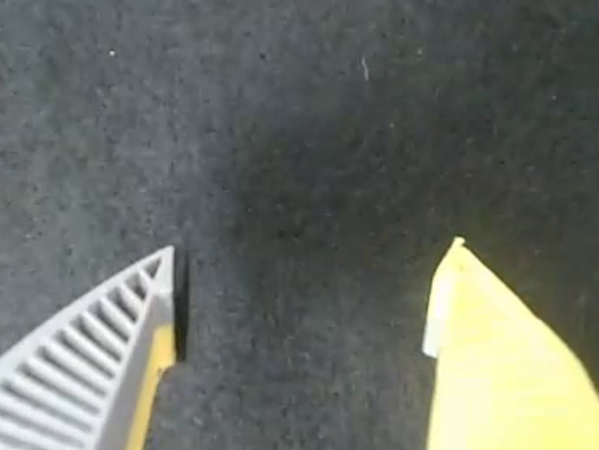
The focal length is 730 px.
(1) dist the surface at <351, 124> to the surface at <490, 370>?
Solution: 5.5 cm.
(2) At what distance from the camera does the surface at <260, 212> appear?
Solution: 13.8 cm.
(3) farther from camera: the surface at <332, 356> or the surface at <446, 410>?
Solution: The surface at <332, 356>.
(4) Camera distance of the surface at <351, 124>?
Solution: 13.4 cm.
